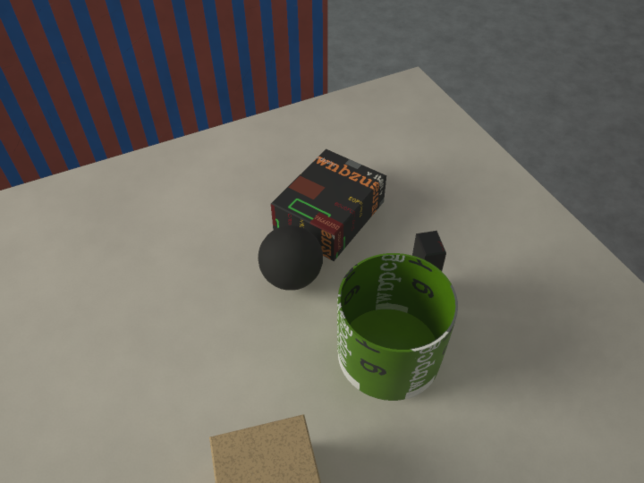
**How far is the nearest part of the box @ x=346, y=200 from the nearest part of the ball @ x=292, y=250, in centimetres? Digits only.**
0.5

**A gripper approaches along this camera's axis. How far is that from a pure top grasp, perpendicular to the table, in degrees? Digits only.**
40

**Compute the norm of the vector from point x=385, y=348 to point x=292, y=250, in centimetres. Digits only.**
8.9

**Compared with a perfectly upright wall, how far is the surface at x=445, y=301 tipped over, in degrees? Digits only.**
0

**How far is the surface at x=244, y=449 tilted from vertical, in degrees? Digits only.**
90

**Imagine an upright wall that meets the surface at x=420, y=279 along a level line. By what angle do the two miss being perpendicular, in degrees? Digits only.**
90

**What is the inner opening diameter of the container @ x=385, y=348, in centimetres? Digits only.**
5.8

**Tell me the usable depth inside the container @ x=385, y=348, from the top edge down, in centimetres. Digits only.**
5.1

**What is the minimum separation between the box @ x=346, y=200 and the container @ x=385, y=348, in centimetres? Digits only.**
4.3

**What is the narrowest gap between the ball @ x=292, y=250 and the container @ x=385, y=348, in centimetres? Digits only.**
3.0

